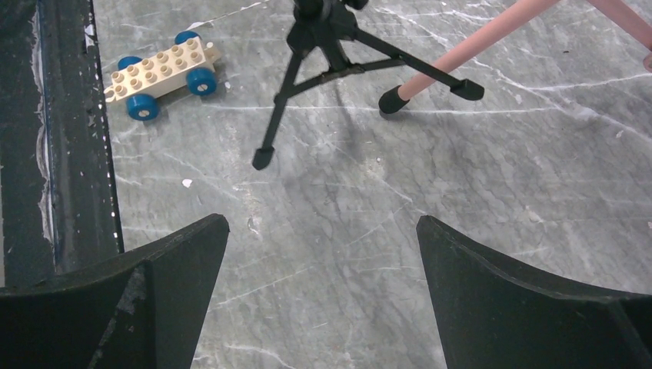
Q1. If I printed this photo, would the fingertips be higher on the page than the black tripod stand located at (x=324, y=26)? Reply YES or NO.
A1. NO.

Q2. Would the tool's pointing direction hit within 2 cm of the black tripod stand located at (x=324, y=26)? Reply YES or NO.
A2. NO.

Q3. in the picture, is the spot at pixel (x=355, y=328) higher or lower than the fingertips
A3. Lower.

